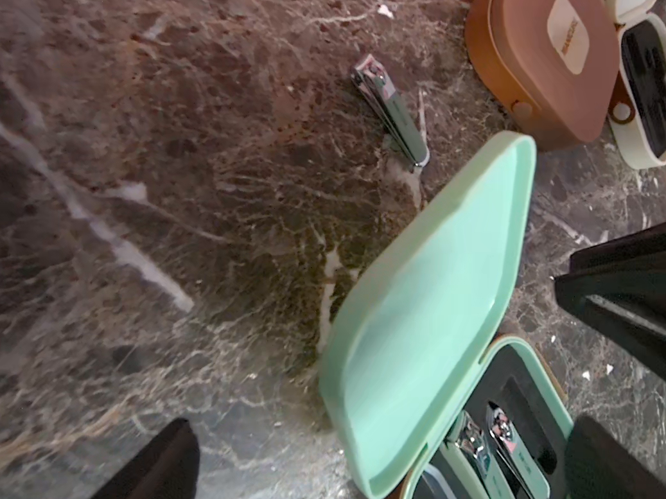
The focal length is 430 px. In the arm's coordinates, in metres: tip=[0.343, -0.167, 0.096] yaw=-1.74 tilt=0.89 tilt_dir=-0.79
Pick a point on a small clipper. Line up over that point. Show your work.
Small clipper: pixel (370, 74)
Spot straight below the gripper: (251, 382)
Gap right in the picture: about 0.042 m
Gap up in the picture: about 0.122 m
Picture right, in the arm's axes = (cos(yaw), sin(yaw)) = (cos(-1.74), sin(-1.74)) = (-0.168, -0.986)
Picture up, in the arm's axes = (-sin(yaw), cos(yaw)) = (0.986, -0.168)
Move = gap right * picture right + gap up * picture up = 0.042 * (-0.168, -0.986) + 0.122 * (0.986, -0.168) = (0.113, -0.062) m
Target = tip + move = (0.343, -0.167) + (0.113, -0.062) = (0.456, -0.229) m
Length of the move = sqrt(0.113^2 + (-0.062)^2) = 0.129 m
Lined up to begin with (within 0.02 m)? 0.129 >= 0.02, so no
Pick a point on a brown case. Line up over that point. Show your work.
Brown case: pixel (541, 31)
Spot straight below the gripper: (251, 382)
Gap right in the picture: about 0.147 m
Gap up in the picture: about 0.168 m
Picture right, in the arm's axes = (cos(yaw), sin(yaw)) = (cos(-1.74), sin(-1.74)) = (-0.168, -0.986)
Picture up, in the arm's axes = (-sin(yaw), cos(yaw)) = (0.986, -0.168)
Move = gap right * picture right + gap up * picture up = 0.147 * (-0.168, -0.986) + 0.168 * (0.986, -0.168) = (0.141, -0.173) m
Target = tip + move = (0.343, -0.167) + (0.141, -0.173) = (0.484, -0.340) m
Length of the move = sqrt(0.141^2 + (-0.173)^2) = 0.223 m
Lined up to begin with (within 0.02 m)? 0.223 >= 0.02, so no
